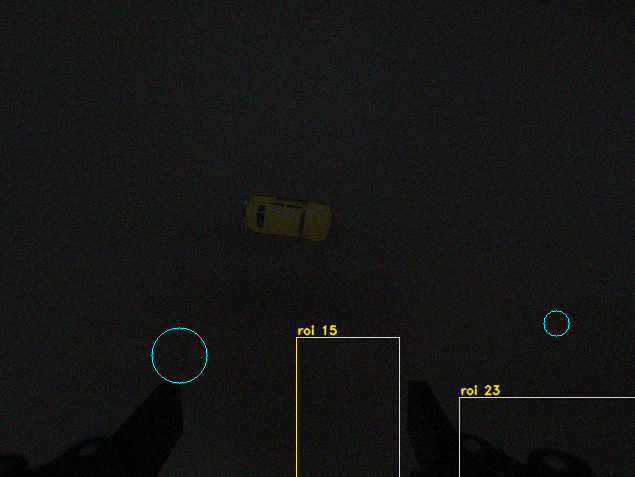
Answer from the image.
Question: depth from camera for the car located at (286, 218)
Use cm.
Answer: 45.6 cm

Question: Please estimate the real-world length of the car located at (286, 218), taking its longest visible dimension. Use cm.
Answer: 10.7 cm

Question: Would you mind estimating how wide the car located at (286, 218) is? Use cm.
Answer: 4.6 cm

